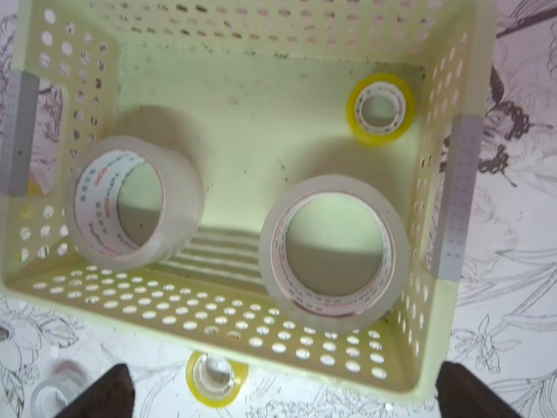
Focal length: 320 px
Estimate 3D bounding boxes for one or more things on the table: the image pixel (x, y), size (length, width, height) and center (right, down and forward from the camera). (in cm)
- small clear tape roll: [359, 309], [9.5, 9.4, 4.9], [4.0, 2.7, 23.3] cm
- small clear tape roll: [94, 226], [9.9, 9.1, 5.0], [-11.2, -0.4, 26.6] cm

